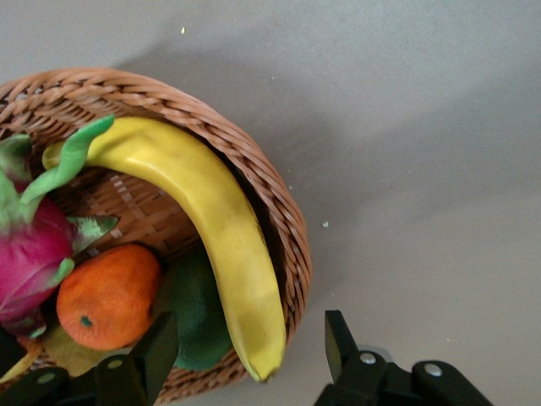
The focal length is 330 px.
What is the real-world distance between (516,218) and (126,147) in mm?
277

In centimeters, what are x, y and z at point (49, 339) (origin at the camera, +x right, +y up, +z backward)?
(-16.6, -10.1, -24.1)

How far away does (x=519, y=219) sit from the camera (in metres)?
0.24

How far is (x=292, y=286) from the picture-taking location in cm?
20.2

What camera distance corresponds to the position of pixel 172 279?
0.712ft

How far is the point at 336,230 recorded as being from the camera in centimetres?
26.0

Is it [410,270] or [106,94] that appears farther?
[410,270]

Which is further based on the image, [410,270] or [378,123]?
[410,270]

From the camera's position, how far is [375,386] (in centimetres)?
9.6

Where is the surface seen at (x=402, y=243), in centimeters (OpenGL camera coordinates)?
(10.3, -3.1, -25.8)

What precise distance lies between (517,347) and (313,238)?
8.14 inches

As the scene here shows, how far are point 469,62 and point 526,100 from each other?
0.05 m

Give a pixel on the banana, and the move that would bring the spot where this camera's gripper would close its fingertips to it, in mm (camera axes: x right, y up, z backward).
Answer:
(211,219), offset (-24, 51, -23)

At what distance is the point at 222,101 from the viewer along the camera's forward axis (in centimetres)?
23.3

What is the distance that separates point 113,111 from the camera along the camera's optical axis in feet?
0.61

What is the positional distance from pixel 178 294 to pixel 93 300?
5.6 cm

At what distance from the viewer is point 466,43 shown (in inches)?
8.14
